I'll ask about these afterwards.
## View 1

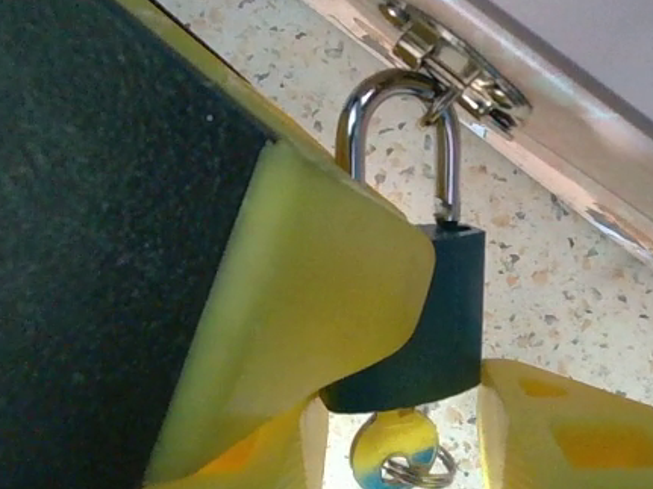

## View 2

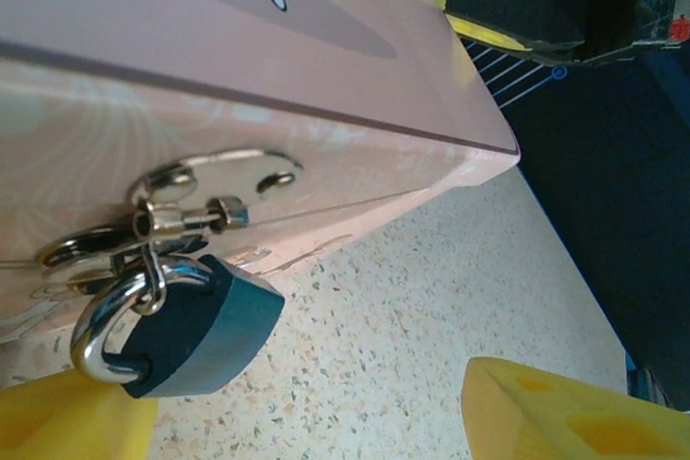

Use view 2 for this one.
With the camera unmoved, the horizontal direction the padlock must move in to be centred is right.
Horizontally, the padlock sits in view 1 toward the right.
